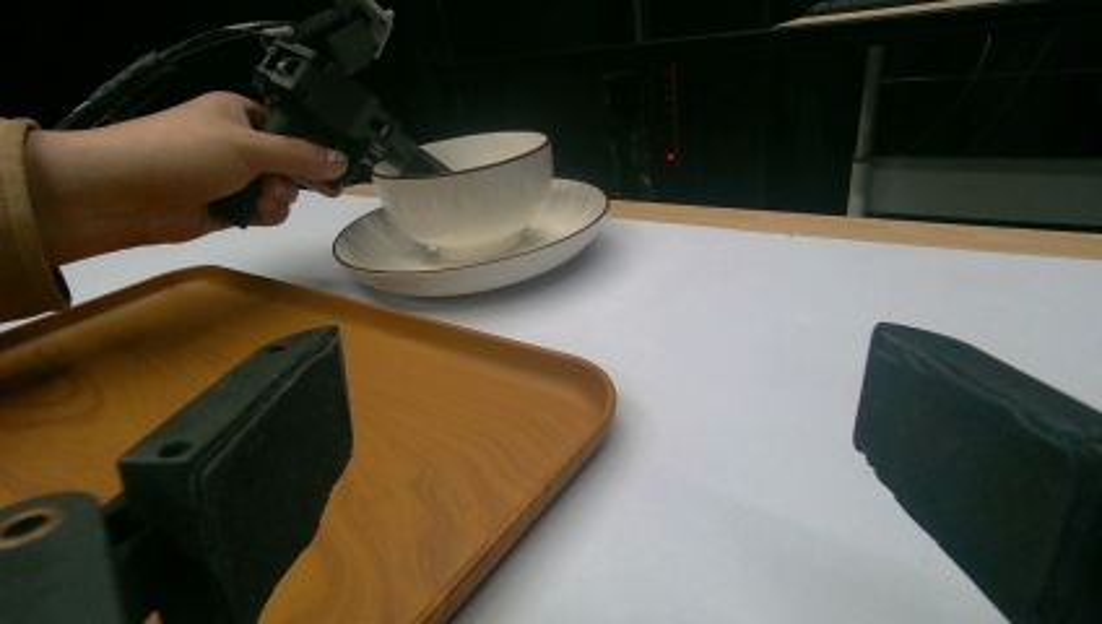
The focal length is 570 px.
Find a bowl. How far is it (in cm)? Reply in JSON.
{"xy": [469, 188], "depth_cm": 31.6}
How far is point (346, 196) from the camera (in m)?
0.604
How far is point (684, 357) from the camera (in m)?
0.248
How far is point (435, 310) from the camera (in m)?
0.319
